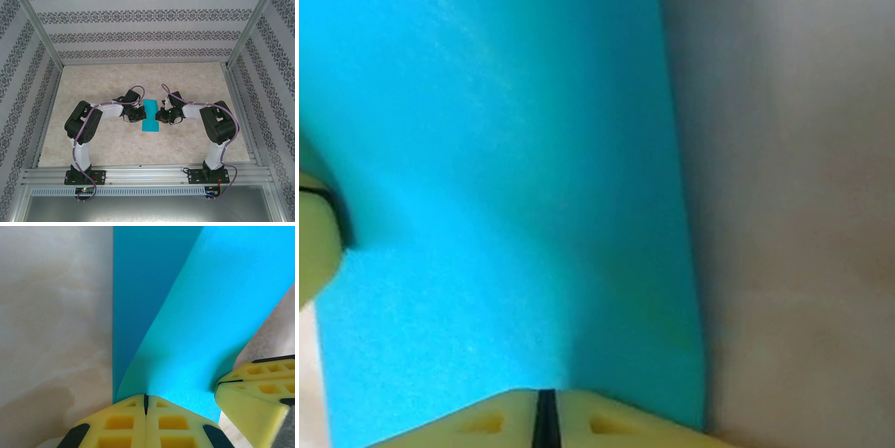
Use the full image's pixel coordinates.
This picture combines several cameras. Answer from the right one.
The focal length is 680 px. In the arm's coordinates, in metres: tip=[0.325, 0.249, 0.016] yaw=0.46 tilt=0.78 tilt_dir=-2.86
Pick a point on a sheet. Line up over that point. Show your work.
Sheet: at (477, 4)
Going straight down, the gripper lands at: (573, 405)
Error right in the picture ≈ -0.009 m
Error up in the picture ≈ 0.056 m
Picture right, in the arm's axes = (cos(yaw), sin(yaw)) = (cos(0.46), sin(0.46)) = (0.896, 0.444)
Picture up, in the arm's axes = (-sin(yaw), cos(yaw)) = (-0.444, 0.896)
Move = error right * picture right + error up * picture up = -0.009 * (0.896, 0.444) + 0.056 * (-0.444, 0.896) = (-0.033, 0.046) m
New position = tip + move = (0.325, 0.249) + (-0.033, 0.046) = (0.292, 0.295) m
Distance to move = sqrt((-0.033)^2 + 0.046^2) = 0.057 m
Lined up to begin with (within 0.02 m)? 0.057 >= 0.02, so no
